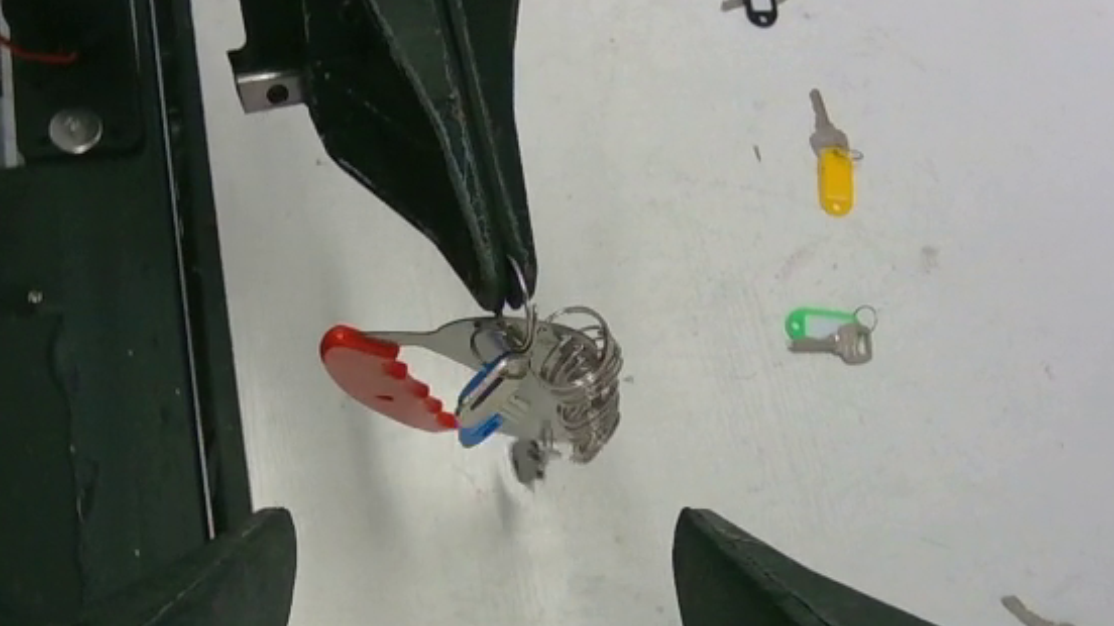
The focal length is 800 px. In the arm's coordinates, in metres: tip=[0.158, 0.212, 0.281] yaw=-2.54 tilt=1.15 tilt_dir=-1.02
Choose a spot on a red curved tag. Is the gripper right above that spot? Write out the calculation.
Red curved tag: at (366, 366)
Where the gripper would land: (429, 609)
Offset right in the image ≈ -0.027 m
Offset up in the image ≈ 0.058 m
Image right, in the arm's axes = (cos(yaw), sin(yaw)) = (cos(-2.54), sin(-2.54)) = (-0.824, -0.566)
Image up, in the arm's axes = (-sin(yaw), cos(yaw)) = (0.566, -0.824)
Move = offset right * image right + offset up * image up = -0.027 * (-0.824, -0.566) + 0.058 * (0.566, -0.824) = (0.055, -0.033) m
Target = tip + move = (0.158, 0.212) + (0.055, -0.033) = (0.213, 0.179) m
Length of the move = sqrt(0.055^2 + (-0.033)^2) = 0.064 m
Lined up (within 0.02 m)? 0.064 >= 0.02, so no
